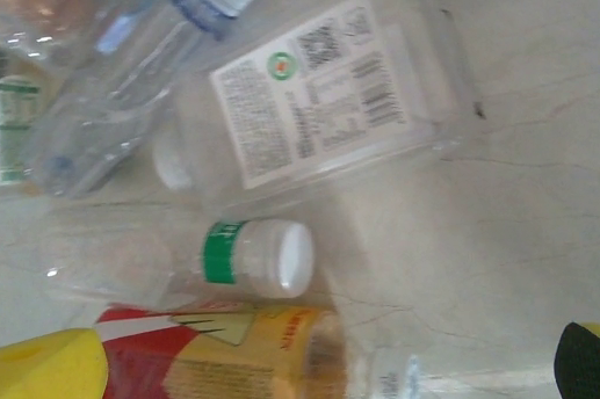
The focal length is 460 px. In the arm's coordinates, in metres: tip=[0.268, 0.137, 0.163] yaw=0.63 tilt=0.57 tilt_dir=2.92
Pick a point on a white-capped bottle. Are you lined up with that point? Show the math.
White-capped bottle: at (247, 258)
Going straight down, the gripper lands at: (445, 235)
Gap right in the picture ≈ -0.089 m
Gap up in the picture ≈ -0.009 m
Picture right, in the arm's axes = (cos(yaw), sin(yaw)) = (cos(0.63), sin(0.63)) = (0.808, 0.589)
Picture up, in the arm's axes = (-sin(yaw), cos(yaw)) = (-0.589, 0.808)
Move = gap right · picture right + gap up · picture up = -0.089 · (0.808, 0.589) + (-0.009) · (-0.589, 0.808) = (-0.067, -0.060) m
Goal = tip + move = (0.268, 0.137) + (-0.067, -0.060) = (0.201, 0.077) m
Distance to move = √((-0.067)² + (-0.060)²) = 0.090 m
Lined up (within 0.02 m)? 0.090 ≥ 0.02, so no
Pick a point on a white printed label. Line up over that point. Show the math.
White printed label: at (317, 101)
Going straight down, the gripper lands at: (445, 235)
Gap right in the picture ≈ -0.047 m
Gap up in the picture ≈ 0.065 m
Picture right, in the arm's axes = (cos(yaw), sin(yaw)) = (cos(0.63), sin(0.63)) = (0.808, 0.589)
Picture up, in the arm's axes = (-sin(yaw), cos(yaw)) = (-0.589, 0.808)
Move = gap right · picture right + gap up · picture up = -0.047 · (0.808, 0.589) + 0.065 · (-0.589, 0.808) = (-0.076, 0.025) m
Goal = tip + move = (0.268, 0.137) + (-0.076, 0.025) = (0.192, 0.162) m
Distance to move = √((-0.076)² + 0.025²) = 0.080 m
Lined up to begin with (within 0.02 m)? 0.080 ≥ 0.02, so no
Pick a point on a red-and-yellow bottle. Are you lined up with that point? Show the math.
Red-and-yellow bottle: at (236, 374)
Going straight down, the gripper lands at: (445, 235)
Gap right in the picture ≈ -0.086 m
Gap up in the picture ≈ -0.061 m
Picture right, in the arm's axes = (cos(yaw), sin(yaw)) = (cos(0.63), sin(0.63)) = (0.808, 0.589)
Picture up, in the arm's axes = (-sin(yaw), cos(yaw)) = (-0.589, 0.808)
Move = gap right · picture right + gap up · picture up = -0.086 · (0.808, 0.589) + (-0.061) · (-0.589, 0.808) = (-0.034, -0.100) m
Goal = tip + move = (0.268, 0.137) + (-0.034, -0.100) = (0.234, 0.037) m
Distance to move = √((-0.034)² + (-0.100)²) = 0.106 m
Lined up (within 0.02 m)? 0.106 ≥ 0.02, so no
